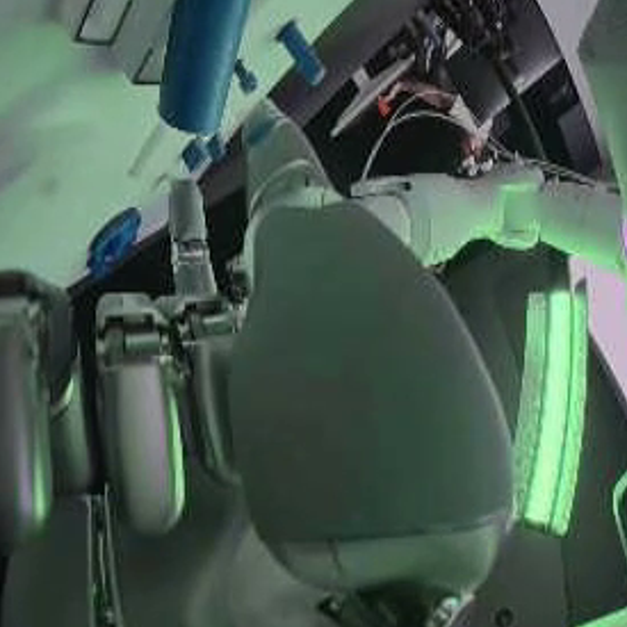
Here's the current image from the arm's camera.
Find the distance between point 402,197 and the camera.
~39.0 centimeters
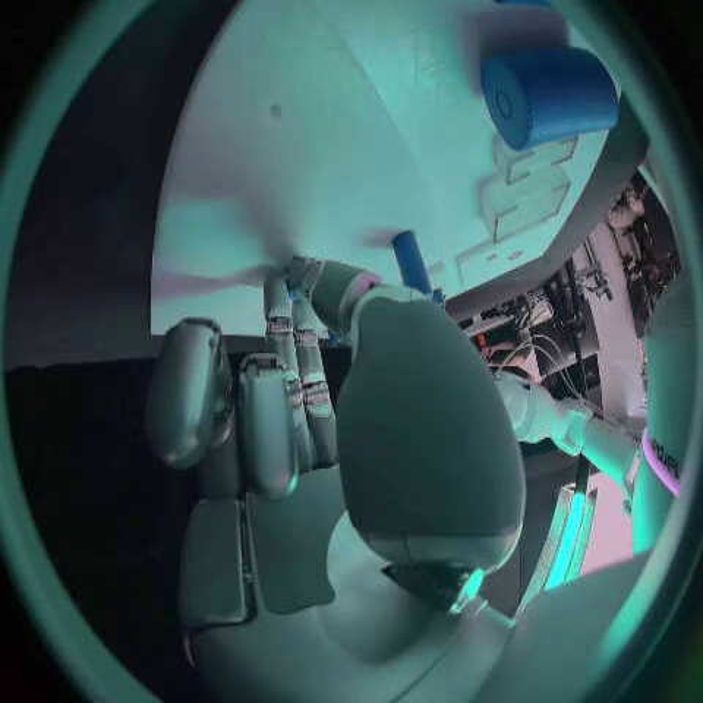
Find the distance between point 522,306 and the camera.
~100.2 centimeters
